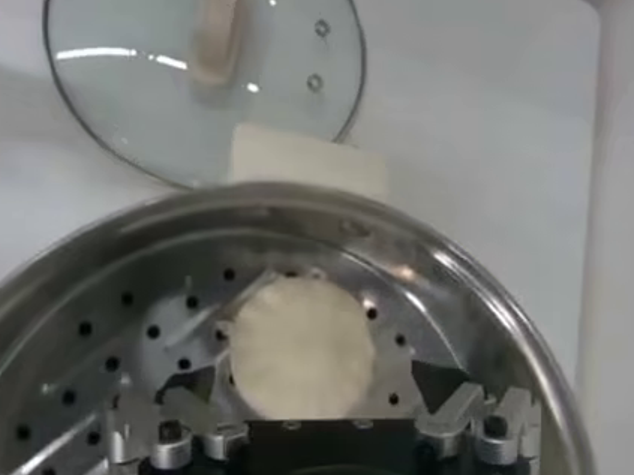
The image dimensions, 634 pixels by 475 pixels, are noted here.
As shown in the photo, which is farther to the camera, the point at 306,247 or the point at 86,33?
the point at 86,33

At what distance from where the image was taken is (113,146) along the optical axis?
41.1 cm

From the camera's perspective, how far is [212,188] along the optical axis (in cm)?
20.2

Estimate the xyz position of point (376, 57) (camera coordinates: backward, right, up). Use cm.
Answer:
(-49.7, 5.8, 17.6)

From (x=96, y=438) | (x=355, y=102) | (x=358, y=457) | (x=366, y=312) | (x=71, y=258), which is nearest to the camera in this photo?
(x=358, y=457)

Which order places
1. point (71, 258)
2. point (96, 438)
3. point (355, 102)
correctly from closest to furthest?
1. point (71, 258)
2. point (96, 438)
3. point (355, 102)

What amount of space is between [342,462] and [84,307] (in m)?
0.16

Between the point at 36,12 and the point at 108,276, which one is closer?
the point at 108,276

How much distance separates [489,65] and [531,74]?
0.167 feet

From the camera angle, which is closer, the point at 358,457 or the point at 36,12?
the point at 358,457

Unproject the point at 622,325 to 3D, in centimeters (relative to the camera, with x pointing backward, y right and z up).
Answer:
(-48.3, 29.4, -8.6)

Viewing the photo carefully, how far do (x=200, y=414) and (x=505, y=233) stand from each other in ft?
1.36

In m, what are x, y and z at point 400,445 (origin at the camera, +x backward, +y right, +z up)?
(-0.149, 0.026, -0.064)

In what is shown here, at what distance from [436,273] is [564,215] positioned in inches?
13.81

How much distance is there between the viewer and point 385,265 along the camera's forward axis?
256 millimetres

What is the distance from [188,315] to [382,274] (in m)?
0.11

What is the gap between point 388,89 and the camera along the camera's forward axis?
0.49m

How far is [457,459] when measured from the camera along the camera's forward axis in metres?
0.15

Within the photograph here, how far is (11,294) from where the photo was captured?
0.17m

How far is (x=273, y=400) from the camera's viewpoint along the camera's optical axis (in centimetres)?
23.2

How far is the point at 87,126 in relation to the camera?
0.41 m

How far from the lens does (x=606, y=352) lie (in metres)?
0.49
